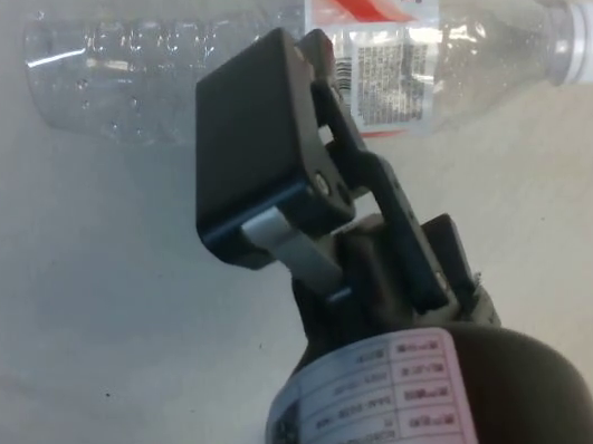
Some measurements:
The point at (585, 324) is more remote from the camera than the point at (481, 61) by 7.5 inches.
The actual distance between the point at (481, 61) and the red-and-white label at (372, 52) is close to 1.7 inches.
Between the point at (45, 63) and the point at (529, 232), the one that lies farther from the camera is the point at (529, 232).
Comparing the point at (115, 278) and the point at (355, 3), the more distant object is the point at (115, 278).
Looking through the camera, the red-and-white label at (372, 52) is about 9.7 inches away.
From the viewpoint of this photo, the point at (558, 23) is 10.4 inches away.
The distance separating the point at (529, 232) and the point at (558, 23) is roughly 6.1 inches.
